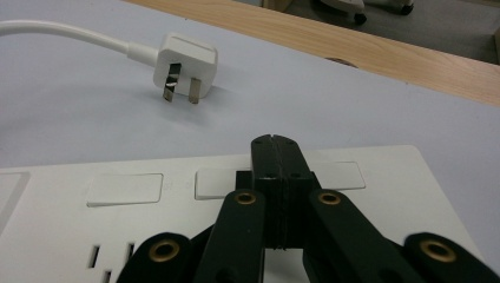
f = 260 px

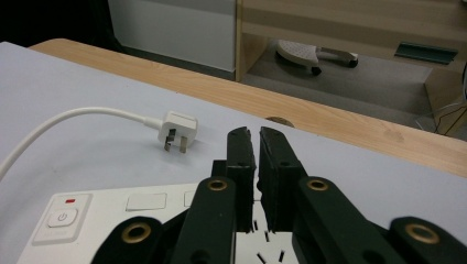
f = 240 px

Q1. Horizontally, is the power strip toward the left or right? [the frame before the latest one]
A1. Left.

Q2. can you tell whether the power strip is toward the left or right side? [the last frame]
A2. Left.

